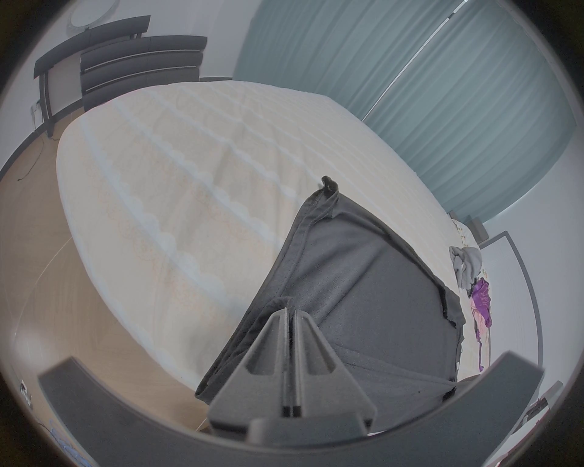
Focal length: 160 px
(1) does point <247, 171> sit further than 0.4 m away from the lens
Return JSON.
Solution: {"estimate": false}
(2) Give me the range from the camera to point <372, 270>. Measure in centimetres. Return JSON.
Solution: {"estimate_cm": 21.1}
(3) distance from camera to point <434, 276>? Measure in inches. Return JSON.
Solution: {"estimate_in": 11.7}
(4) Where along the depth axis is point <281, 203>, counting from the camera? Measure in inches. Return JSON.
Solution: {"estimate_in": 7.9}
